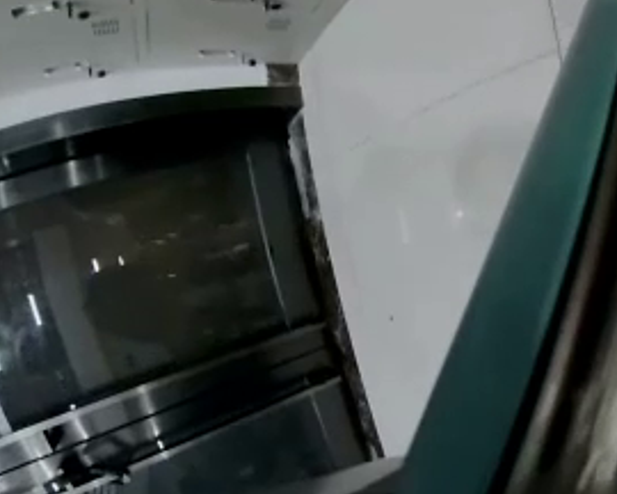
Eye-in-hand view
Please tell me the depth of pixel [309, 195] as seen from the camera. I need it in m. 1.19 m
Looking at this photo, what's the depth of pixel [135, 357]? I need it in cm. 111 cm
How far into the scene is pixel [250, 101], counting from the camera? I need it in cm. 110 cm
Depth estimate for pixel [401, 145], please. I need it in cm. 69 cm
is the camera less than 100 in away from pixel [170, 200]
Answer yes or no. yes
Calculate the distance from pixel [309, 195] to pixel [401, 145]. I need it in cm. 53 cm
